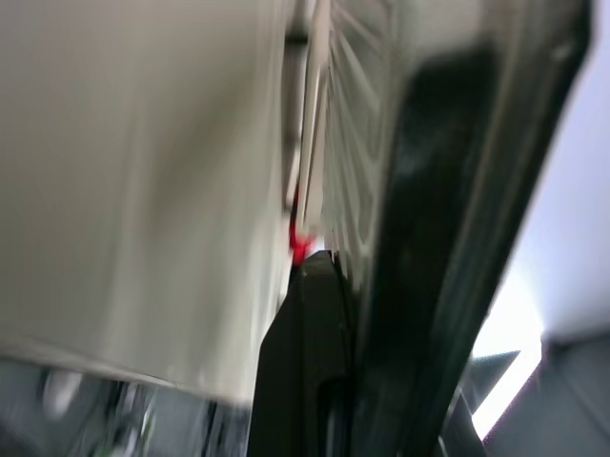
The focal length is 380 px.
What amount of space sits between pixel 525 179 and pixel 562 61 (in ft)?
0.042

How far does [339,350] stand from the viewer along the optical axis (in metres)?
0.063

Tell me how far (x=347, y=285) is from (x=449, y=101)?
3.7 cm

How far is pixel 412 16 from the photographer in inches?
2.76

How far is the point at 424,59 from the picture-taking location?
0.180ft

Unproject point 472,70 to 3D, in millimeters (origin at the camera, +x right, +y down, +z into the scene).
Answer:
(24, -23, 53)

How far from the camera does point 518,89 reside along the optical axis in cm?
4.2

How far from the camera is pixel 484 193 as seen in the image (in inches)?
1.84

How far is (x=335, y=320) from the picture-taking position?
6.5 cm

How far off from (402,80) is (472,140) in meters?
0.016

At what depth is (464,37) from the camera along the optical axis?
0.056 m

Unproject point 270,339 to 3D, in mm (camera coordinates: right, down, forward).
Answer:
(-6, 20, 68)

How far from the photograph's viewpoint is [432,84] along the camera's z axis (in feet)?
0.171

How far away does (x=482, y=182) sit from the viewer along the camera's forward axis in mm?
46

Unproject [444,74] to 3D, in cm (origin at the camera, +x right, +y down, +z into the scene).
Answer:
(2.0, -2.2, 5.4)

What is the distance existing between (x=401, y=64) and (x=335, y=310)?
1.77 inches
